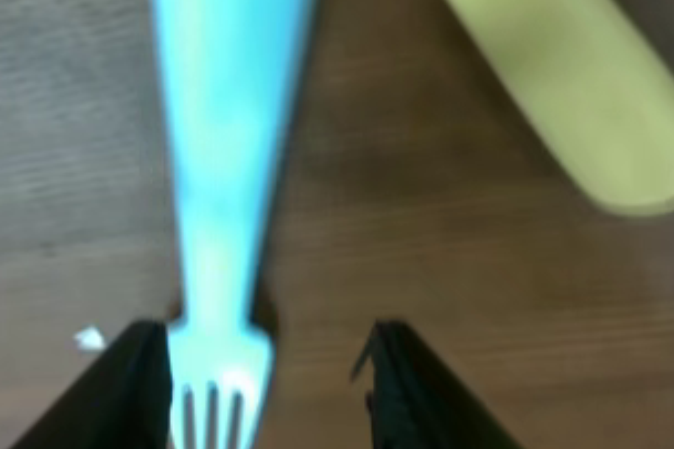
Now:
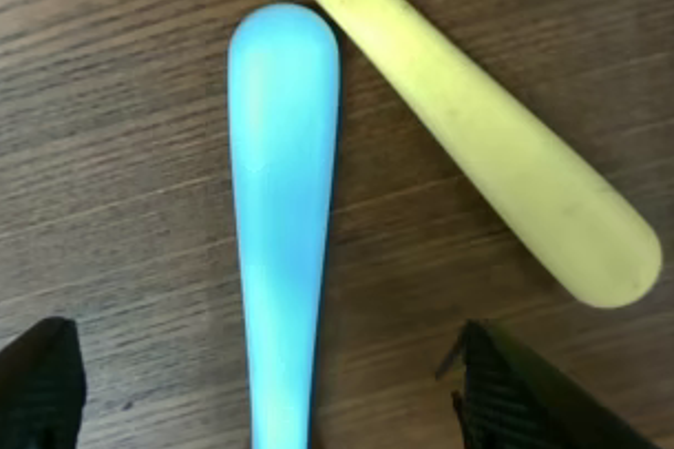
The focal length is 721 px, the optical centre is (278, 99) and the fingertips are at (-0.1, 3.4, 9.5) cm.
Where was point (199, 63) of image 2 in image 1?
out of view
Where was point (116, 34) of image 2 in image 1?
out of view
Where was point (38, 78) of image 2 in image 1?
out of view
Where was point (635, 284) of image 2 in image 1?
[666, 190]
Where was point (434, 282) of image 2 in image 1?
[425, 159]
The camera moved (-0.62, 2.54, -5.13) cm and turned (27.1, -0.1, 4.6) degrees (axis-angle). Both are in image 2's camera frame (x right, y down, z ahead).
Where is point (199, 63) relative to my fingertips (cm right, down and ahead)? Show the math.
Match in image 1: out of view, so can't triangulate
Depth by eye ≈ 15.0 cm
Right of the camera = (x − centre x) × depth ÷ focal length = (199 − 278) × 15.0 ÷ 721 = -1.6 cm
Down from the camera = (y − centre y) × depth ÷ focal length = (63 − 99) × 15.0 ÷ 721 = -0.7 cm
From the fingertips = (right, down, depth) − fingertips = (-1.6, -0.7, 15.0) − (-0.1, 3.4, 9.5) = (-1.5, -4.1, 5.5) cm
If I closed now, would that point be between the fingertips? no
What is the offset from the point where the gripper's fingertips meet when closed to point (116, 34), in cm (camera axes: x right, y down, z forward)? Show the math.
Match in image 1: out of view, so can't triangulate
Depth by eye ≈ 14.8 cm
Right of the camera = (x − centre x) × depth ÷ focal length = (116 − 278) × 14.8 ÷ 721 = -3.3 cm
Down from the camera = (y − centre y) × depth ÷ focal length = (34 − 99) × 14.8 ÷ 721 = -1.3 cm
From the fingertips = (right, down, depth) − fingertips = (-3.3, -1.3, 14.8) − (-0.1, 3.4, 9.5) = (-3.2, -4.7, 5.3) cm
If I closed now, would that point be between the fingertips? no
